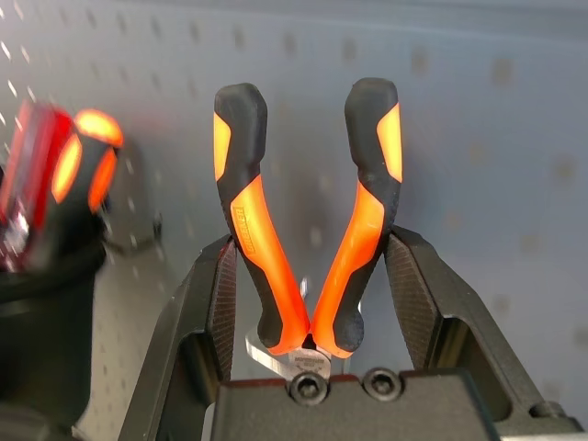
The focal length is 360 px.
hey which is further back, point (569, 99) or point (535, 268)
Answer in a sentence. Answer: That would be point (535, 268).
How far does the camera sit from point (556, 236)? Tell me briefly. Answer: Estimated at 0.130 m.
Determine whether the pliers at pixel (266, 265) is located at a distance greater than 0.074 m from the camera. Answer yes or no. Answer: Yes
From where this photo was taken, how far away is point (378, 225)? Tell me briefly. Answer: Looks like 0.123 m.
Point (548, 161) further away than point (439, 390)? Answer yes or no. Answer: Yes
